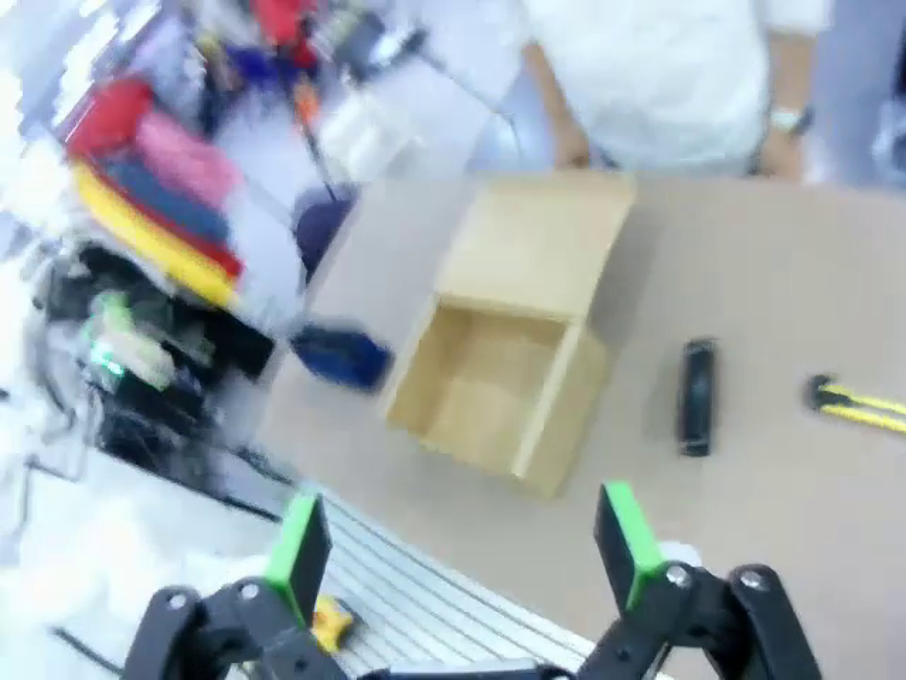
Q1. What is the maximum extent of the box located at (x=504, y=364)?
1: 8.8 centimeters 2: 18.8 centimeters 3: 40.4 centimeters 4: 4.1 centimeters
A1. 3: 40.4 centimeters

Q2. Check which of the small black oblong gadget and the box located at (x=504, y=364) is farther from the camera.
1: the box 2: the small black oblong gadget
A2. 1: the box

